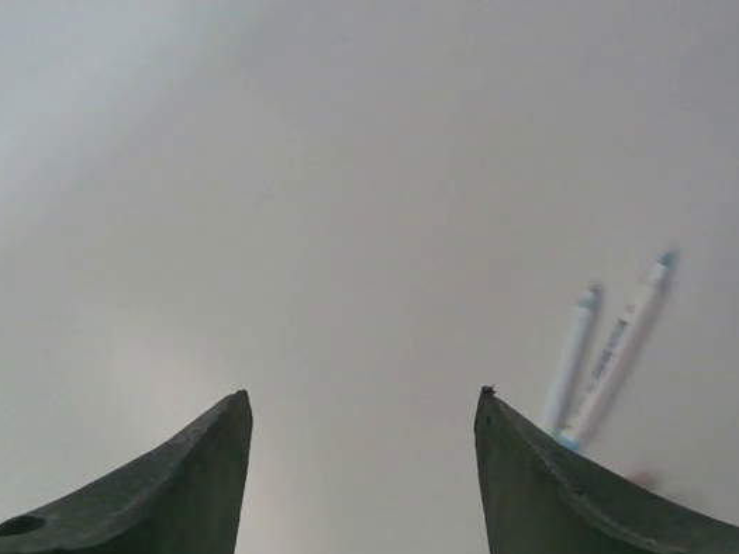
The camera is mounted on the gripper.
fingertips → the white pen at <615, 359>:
20 centimeters
